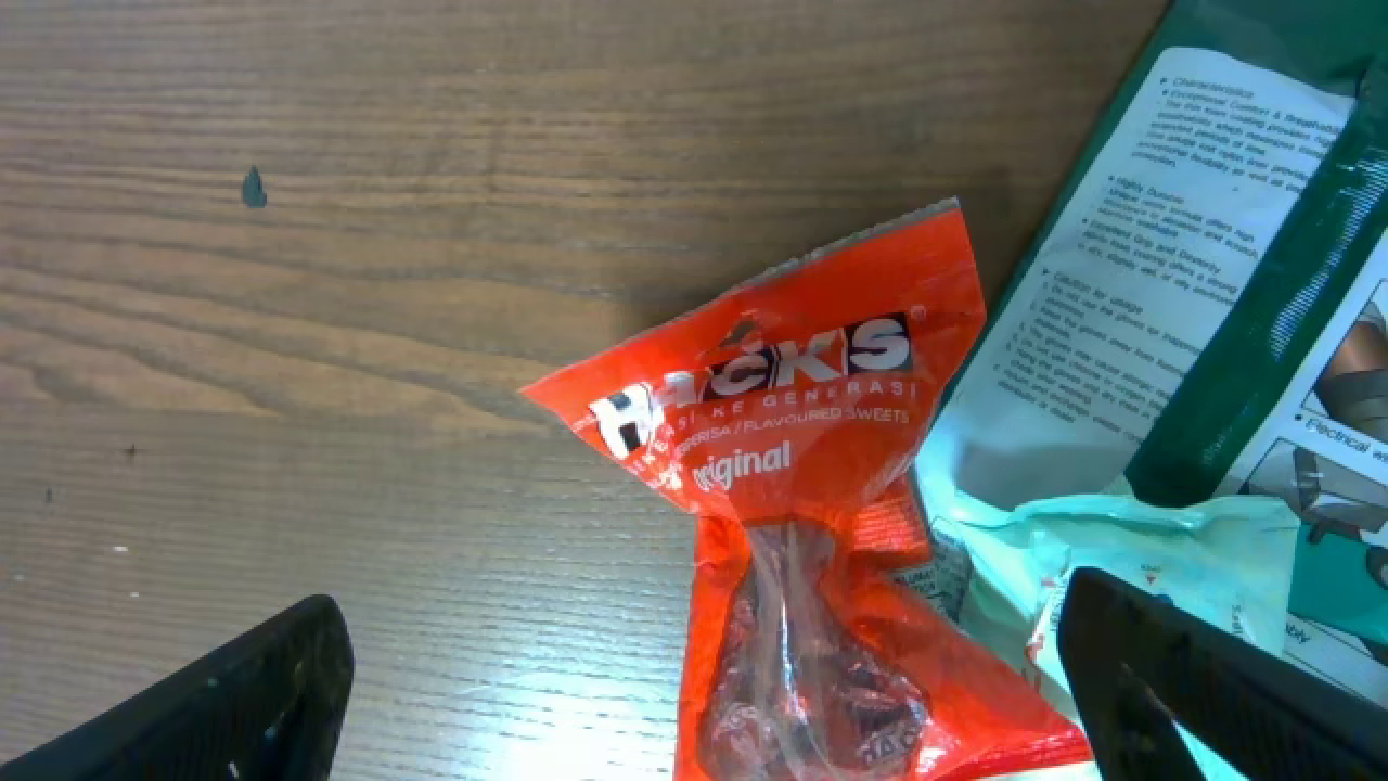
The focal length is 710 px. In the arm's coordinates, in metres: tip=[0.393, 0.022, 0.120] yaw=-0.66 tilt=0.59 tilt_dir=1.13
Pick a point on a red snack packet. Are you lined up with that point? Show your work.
Red snack packet: at (760, 404)
Going straight down, the gripper lands at: (732, 581)
Gap right in the picture: about 0.007 m
Gap up in the picture: about 0.042 m
Picture right, in the arm's axes = (cos(yaw), sin(yaw)) = (cos(-0.66), sin(-0.66)) = (0.790, -0.613)
Picture up, in the arm's axes = (-sin(yaw), cos(yaw)) = (0.613, 0.790)
Move = gap right * picture right + gap up * picture up = 0.007 * (0.790, -0.613) + 0.042 * (0.613, 0.790) = (0.031, 0.029) m
Target = tip + move = (0.393, 0.022) + (0.031, 0.029) = (0.424, 0.051) m
Length of the move = sqrt(0.031^2 + 0.029^2) = 0.042 m
Lined up (within 0.02 m)? 0.042 >= 0.02, so no
